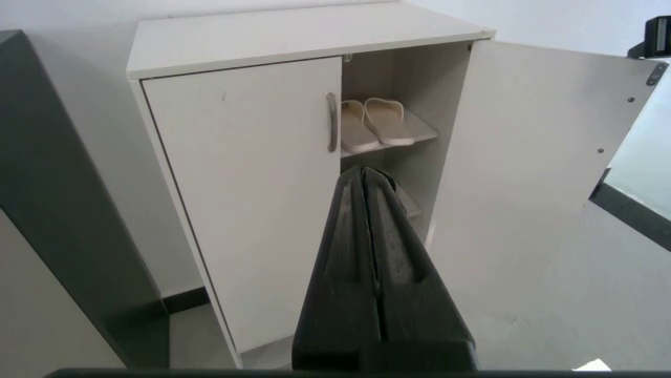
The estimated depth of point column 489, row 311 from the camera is 918 millimeters.
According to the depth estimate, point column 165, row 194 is 867 millimeters from the camera.
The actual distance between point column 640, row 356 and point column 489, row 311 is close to 658 millimeters.
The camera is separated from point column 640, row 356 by 1127 millimeters.
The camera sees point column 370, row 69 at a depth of 865 millimeters.
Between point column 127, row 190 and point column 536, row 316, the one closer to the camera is point column 127, row 190.
